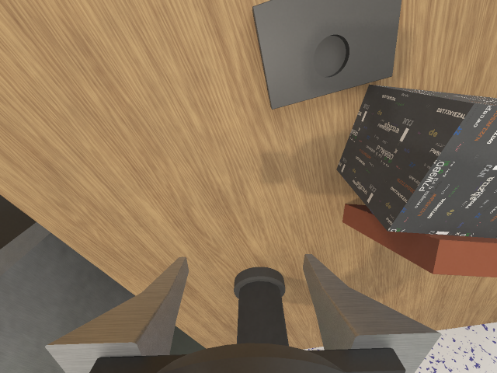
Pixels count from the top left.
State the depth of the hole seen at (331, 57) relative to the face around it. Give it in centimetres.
approx. 0.7 cm
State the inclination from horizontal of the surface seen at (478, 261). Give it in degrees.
approx. 26 deg
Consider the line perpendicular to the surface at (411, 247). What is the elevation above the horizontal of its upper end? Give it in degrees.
approx. 0 deg
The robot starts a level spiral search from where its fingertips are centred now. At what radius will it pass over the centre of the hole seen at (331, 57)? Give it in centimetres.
approx. 11.6 cm
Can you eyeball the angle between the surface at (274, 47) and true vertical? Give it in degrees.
approx. 90 deg
